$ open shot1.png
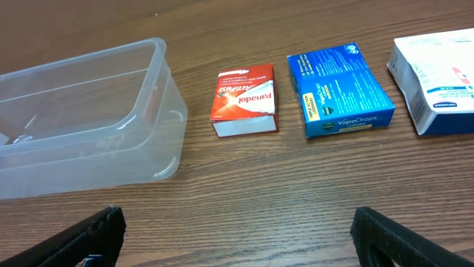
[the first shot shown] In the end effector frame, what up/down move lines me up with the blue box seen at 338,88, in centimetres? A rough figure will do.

1 cm up

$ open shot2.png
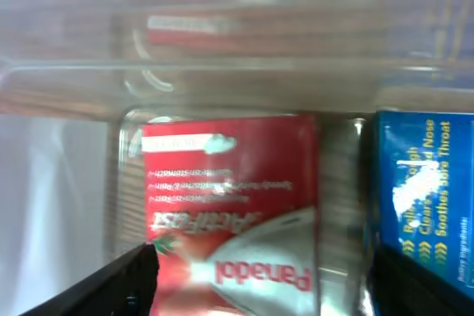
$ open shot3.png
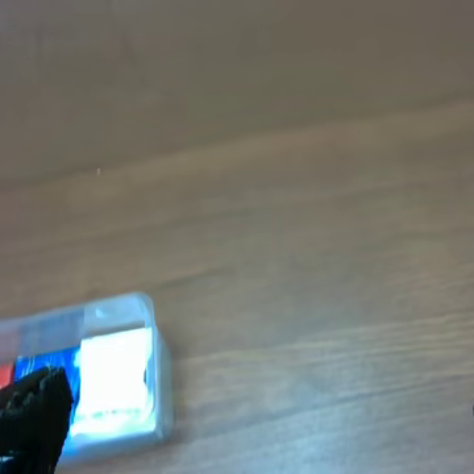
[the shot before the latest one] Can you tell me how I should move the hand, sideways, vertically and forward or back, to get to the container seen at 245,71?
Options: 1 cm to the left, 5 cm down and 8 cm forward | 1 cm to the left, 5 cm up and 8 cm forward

1 cm to the left, 5 cm up and 8 cm forward

